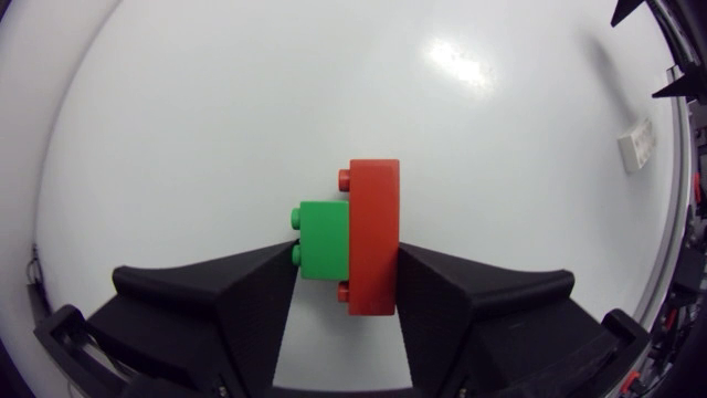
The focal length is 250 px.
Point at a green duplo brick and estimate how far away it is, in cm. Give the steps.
Pixel: (320, 217)
Edge pixels: (319, 201), (319, 279)
Apparent size = 279 - 201 = 78 px
Physical size: about 2.9 cm
Depth = focal length * physical size / apparent size = 250 * 2.9 / 78 = 9.3 cm
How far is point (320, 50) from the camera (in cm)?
15.0
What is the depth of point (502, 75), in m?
0.132
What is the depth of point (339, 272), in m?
0.087
